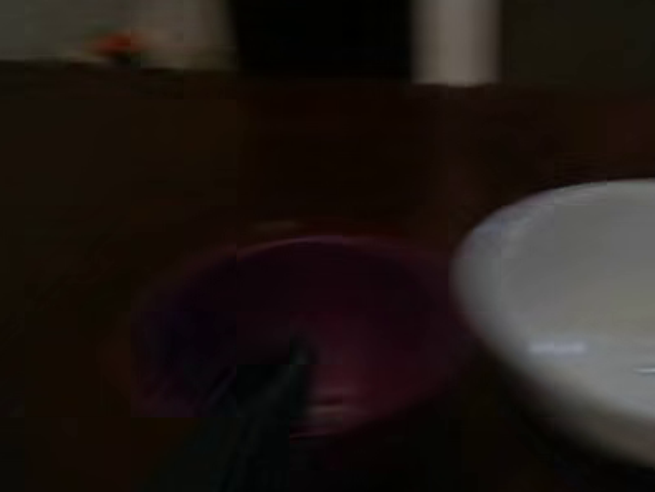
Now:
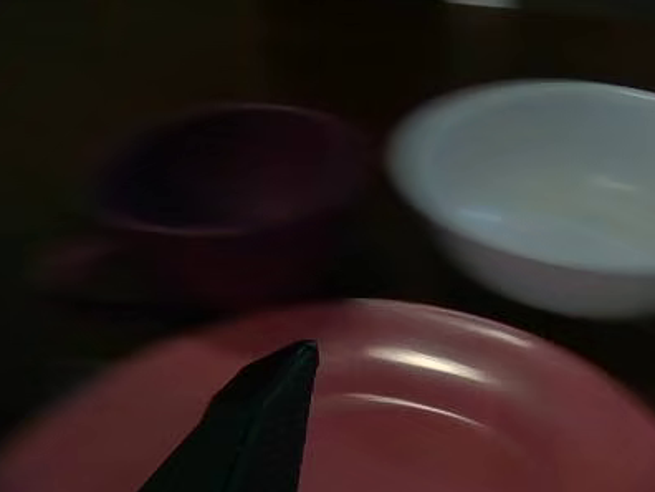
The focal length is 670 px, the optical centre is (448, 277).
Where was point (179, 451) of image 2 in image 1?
on the gripper
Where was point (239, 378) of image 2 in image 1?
on the gripper
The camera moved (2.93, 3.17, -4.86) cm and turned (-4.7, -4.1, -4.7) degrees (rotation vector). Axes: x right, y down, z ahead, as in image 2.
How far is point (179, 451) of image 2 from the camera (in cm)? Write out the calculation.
In image 1: it moves with the camera, so can't triangulate
Depth by eye ≈ 7.8 cm
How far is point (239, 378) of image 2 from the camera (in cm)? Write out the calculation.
In image 1: it moves with the camera, so can't triangulate
Depth by eye ≈ 9.5 cm
